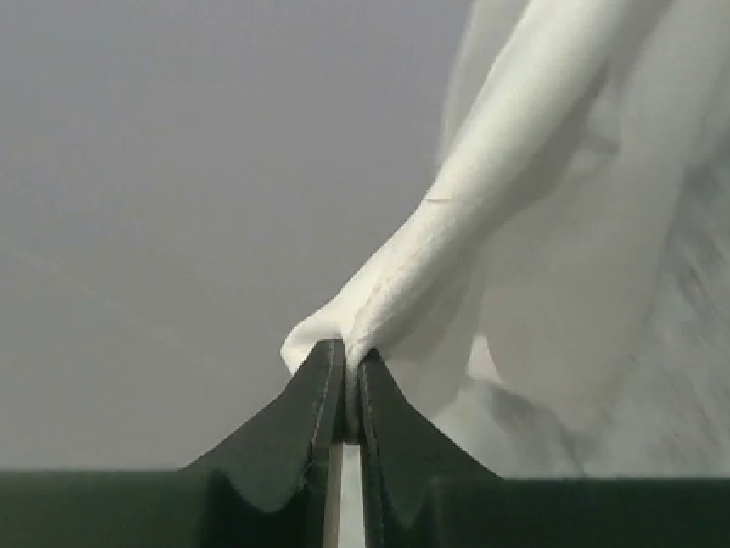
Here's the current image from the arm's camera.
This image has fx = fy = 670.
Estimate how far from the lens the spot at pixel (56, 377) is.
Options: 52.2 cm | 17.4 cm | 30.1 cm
52.2 cm
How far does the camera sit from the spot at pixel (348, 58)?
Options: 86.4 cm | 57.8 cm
57.8 cm
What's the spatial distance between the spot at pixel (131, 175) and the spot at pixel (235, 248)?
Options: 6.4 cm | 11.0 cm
11.0 cm
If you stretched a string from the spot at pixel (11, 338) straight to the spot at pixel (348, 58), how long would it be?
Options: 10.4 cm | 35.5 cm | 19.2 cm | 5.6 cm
35.5 cm
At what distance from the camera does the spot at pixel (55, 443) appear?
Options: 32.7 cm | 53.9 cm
53.9 cm
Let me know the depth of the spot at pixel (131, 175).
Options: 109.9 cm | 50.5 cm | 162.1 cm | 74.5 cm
50.5 cm
